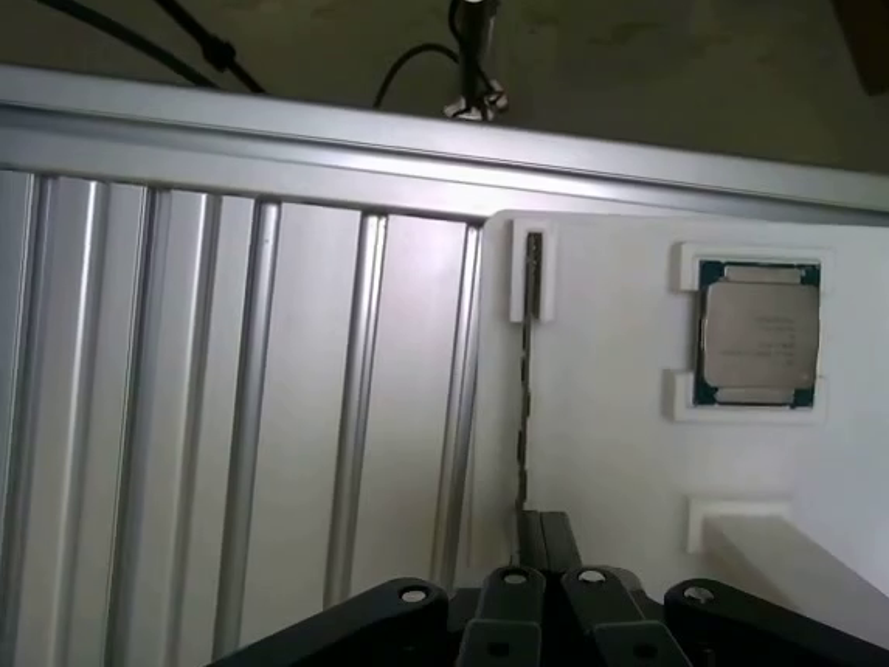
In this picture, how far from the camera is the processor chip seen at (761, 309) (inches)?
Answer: 8.6 inches
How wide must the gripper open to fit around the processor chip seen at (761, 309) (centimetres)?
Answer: 4.4 centimetres
